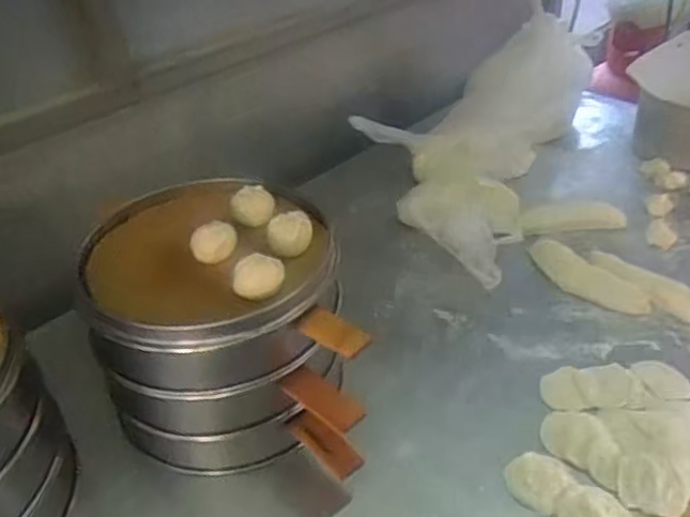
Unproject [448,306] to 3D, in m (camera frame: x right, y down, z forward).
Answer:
(0.129, 0.060, 0.814)

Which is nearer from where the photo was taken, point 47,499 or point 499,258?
point 47,499

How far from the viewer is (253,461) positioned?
63.7 centimetres

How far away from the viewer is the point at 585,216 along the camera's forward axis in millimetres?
927

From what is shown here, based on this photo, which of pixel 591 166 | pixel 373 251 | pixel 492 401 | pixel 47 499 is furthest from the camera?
pixel 591 166

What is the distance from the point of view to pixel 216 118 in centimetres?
97.0

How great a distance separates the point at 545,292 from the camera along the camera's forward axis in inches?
31.82

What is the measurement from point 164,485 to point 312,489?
14.2 cm

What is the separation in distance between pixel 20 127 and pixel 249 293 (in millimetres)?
346

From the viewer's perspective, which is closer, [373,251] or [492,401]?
[492,401]

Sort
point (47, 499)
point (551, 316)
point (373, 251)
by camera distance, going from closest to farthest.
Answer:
point (47, 499), point (551, 316), point (373, 251)

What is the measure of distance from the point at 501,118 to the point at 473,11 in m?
0.484

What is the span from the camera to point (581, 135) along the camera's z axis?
1156mm

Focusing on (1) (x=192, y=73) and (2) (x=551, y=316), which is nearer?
(2) (x=551, y=316)

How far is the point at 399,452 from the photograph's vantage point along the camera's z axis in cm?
65.5

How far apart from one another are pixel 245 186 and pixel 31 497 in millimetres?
336

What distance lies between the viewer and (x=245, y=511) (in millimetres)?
619

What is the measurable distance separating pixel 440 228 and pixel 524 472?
34.3cm

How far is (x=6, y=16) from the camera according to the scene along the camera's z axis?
798 mm

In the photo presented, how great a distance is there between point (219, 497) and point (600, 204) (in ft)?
2.165

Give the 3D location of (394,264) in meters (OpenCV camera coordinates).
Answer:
(0.065, 0.008, 0.868)

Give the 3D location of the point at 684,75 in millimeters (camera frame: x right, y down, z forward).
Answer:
(527, -284, 1008)

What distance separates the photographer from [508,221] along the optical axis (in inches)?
35.51
